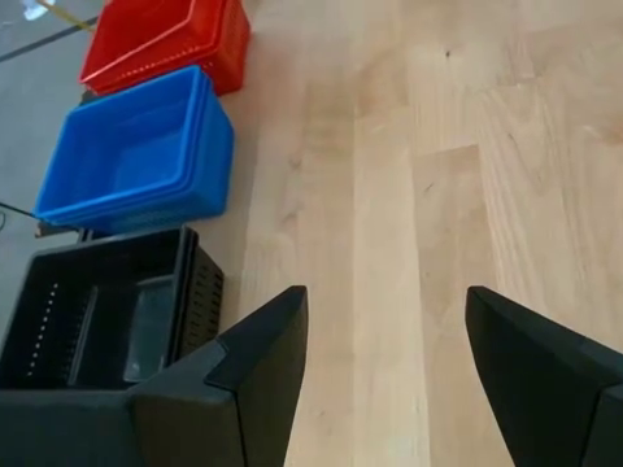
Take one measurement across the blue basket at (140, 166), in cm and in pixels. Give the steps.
Physical span ≈ 16.1 cm
Edges: (47, 175), (233, 134)
Span in pixels = √((233 − 47)² + (175 − 134)²) = 190 px
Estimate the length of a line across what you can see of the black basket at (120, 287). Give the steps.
Physical span ≈ 15.6 cm
Edges: (16, 308), (219, 308)
Span in pixels = 219 − 16 = 203 px
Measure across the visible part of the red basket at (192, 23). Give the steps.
Physical span ≈ 15.6 cm
Edges: (91, 47), (245, 47)
Span in pixels = 245 − 91 = 154 px
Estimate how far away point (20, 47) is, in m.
2.871
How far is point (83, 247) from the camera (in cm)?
31.3
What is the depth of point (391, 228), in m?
0.299
